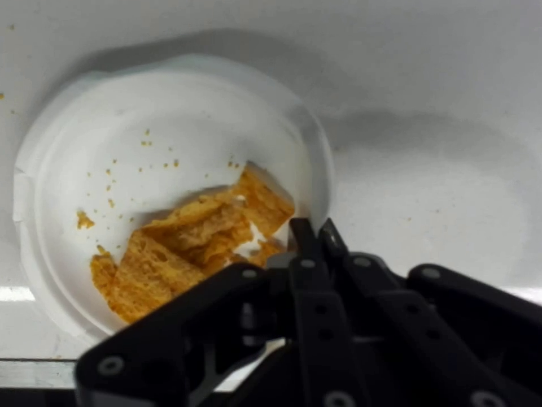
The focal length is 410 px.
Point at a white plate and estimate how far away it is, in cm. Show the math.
Position in the image: (217, 113)
Endpoints: (20, 245), (298, 99)
Size in the image = sqrt((298 - 20)^2 + (245 - 99)^2) = 314 px
Physical size: about 14.2 cm
Depth = focal length * physical size / size in the image = 410 * 14.2 / 314 = 18.5 cm
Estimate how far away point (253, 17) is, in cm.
16.6
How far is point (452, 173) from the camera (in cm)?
18.0
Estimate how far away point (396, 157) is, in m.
0.179
